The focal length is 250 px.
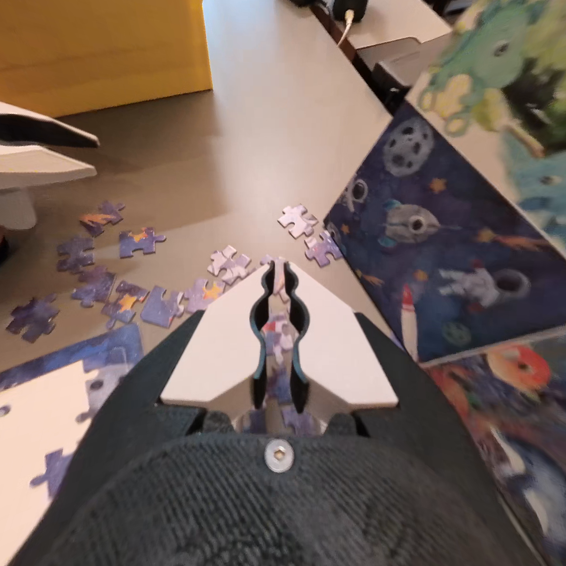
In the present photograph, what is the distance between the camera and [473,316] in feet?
0.495

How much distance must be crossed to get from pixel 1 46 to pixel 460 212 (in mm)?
389

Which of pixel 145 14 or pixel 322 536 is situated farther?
pixel 145 14

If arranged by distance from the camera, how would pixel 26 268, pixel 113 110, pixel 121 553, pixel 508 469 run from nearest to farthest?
pixel 121 553
pixel 508 469
pixel 26 268
pixel 113 110

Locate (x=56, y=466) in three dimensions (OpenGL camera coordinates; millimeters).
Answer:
(-154, -125, -163)

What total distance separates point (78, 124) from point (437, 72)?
0.354 m

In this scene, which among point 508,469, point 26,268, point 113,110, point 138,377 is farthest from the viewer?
point 113,110

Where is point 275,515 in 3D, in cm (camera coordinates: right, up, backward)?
(-0.1, -4.0, -4.2)

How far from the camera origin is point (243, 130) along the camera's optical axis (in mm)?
284

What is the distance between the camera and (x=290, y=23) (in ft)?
1.187

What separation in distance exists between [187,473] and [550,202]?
0.170m

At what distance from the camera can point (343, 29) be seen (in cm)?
35.9

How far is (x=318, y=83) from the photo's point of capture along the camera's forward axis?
0.316 m

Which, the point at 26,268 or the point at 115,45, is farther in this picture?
the point at 115,45

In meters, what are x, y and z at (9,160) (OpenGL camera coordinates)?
(-0.153, 0.068, -0.136)

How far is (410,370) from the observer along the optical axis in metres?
0.072

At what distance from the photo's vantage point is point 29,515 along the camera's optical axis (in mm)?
153

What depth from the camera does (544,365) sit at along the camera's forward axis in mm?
129

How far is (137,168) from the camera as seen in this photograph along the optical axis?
0.851ft

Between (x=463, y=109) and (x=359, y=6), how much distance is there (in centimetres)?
37.3

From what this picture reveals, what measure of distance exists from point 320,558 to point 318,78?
1.376ft

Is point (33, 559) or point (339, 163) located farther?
point (339, 163)

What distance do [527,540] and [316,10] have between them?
632 millimetres
